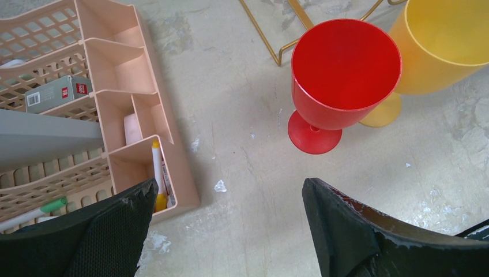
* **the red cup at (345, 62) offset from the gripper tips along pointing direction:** 133 millimetres.
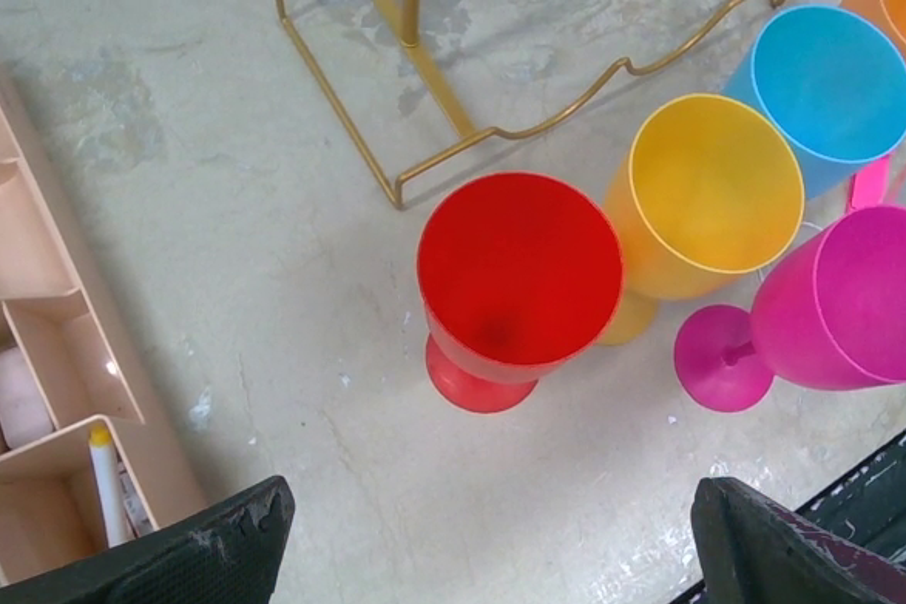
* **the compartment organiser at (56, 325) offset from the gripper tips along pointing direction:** 184 millimetres.
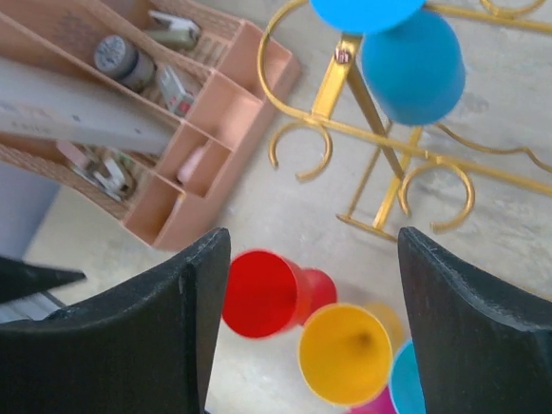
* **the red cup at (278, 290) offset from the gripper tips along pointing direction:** 128 millimetres.
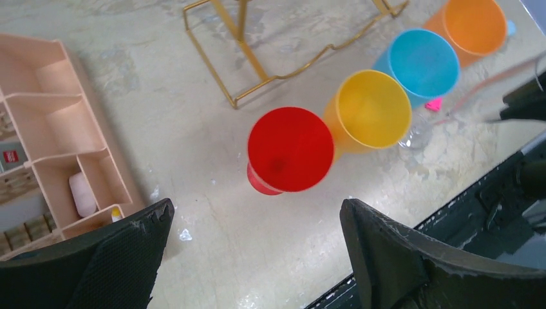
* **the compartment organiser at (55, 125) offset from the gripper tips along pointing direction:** 194 millimetres.
